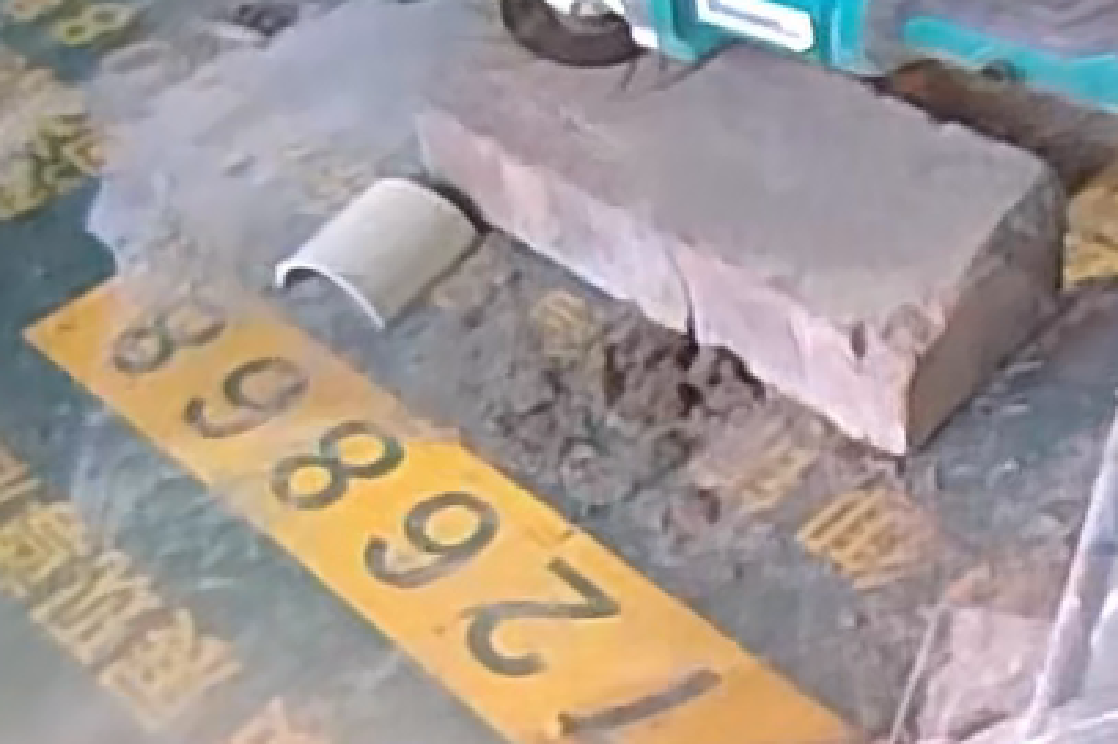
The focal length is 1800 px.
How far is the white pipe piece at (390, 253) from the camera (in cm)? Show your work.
Opposite edges: (283, 288), (409, 177)
Real span ≈ 5.9 cm
Span in the image = √((409 − 283)² + (288 − 177)²) = 168 px
Depth = focal length × real span / span in the image = 1800 × 5.9 / 168 = 63.2 cm
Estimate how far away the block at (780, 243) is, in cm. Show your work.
Opposite edges: (479, 31), (1021, 345)
Real span ≈ 21.5 cm
Span in the image = √((1021 − 479)² + (345 − 31)²) = 626 px
Depth = focal length × real span / span in the image = 1800 × 21.5 / 626 = 61.8 cm
